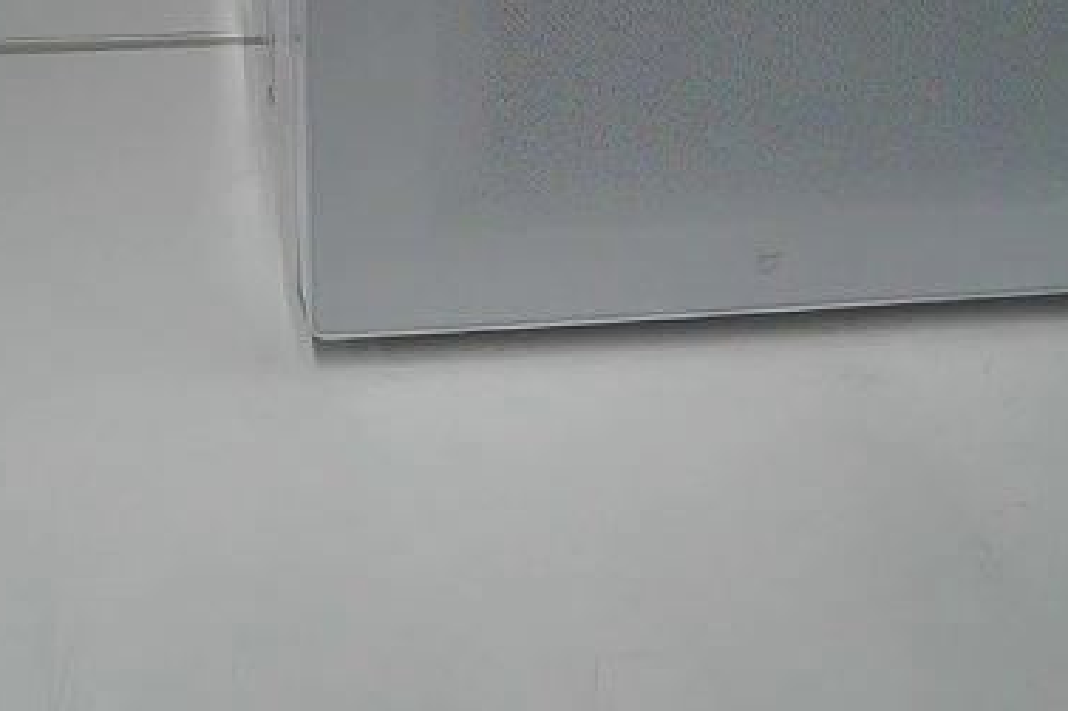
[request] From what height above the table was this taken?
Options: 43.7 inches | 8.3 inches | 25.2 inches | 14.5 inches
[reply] 14.5 inches
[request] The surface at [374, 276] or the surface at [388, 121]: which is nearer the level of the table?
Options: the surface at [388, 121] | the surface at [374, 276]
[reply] the surface at [374, 276]
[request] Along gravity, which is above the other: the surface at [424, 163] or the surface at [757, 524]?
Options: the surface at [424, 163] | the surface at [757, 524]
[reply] the surface at [424, 163]
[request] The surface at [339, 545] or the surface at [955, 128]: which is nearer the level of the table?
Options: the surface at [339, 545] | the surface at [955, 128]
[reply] the surface at [339, 545]
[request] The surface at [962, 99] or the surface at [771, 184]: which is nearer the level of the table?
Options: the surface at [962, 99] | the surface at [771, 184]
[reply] the surface at [771, 184]
